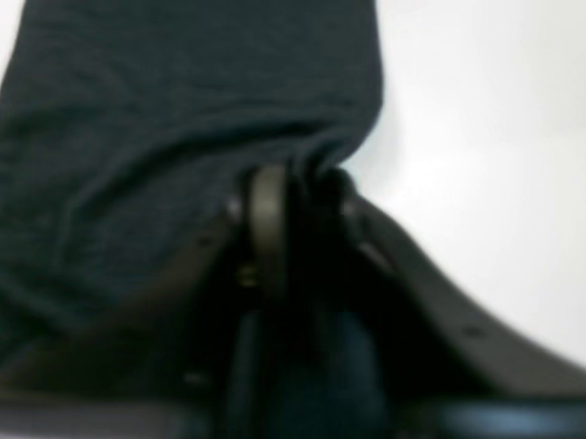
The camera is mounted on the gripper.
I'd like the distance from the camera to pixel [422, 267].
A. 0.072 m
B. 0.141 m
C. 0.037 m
A
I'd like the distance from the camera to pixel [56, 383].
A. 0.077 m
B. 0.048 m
B
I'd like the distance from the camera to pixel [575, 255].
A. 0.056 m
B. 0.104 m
B
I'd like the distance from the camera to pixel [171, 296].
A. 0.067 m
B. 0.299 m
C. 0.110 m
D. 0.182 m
A
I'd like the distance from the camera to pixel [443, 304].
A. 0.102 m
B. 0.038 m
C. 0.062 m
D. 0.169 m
C
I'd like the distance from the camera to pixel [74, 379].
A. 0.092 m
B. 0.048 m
B
